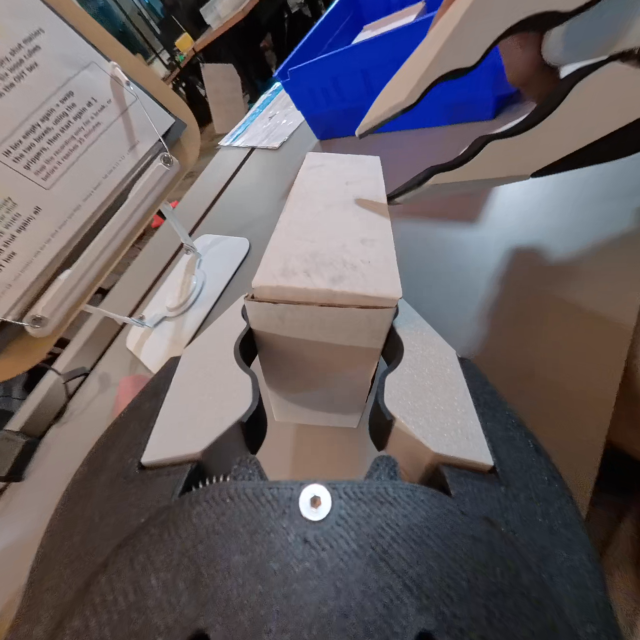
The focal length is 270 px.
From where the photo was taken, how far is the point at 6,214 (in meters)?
0.22

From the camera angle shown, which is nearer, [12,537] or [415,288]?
[415,288]

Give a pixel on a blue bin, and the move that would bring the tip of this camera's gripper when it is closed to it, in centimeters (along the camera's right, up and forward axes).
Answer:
[363, 83], offset (5.1, 26.0, 15.8)

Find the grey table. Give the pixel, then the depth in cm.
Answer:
[450, 249], 23.1 cm

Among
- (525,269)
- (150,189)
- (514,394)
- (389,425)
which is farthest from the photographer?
(150,189)

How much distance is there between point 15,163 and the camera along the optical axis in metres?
0.23

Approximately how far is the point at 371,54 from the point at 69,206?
1.080ft

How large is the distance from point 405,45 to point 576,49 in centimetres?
19.9

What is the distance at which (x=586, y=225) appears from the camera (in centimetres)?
18.8

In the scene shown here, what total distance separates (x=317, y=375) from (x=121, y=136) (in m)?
0.31

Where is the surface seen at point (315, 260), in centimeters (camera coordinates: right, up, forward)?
(-0.2, 2.2, 10.1)

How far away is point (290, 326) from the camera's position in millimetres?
101

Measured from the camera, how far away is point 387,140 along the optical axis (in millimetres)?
349

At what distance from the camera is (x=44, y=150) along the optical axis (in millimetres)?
233

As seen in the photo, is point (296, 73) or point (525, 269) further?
point (296, 73)

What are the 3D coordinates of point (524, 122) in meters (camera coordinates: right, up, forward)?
(0.089, 0.086, 0.117)

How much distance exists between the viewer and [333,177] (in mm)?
154

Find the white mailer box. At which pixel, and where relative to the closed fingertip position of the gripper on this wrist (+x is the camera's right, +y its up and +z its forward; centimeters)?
(327, 239), offset (0.3, 1.9, -4.2)

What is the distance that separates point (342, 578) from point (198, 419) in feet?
0.15

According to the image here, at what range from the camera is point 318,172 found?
0.520 feet

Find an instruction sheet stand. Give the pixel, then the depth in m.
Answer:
(69, 166), 0.241 m
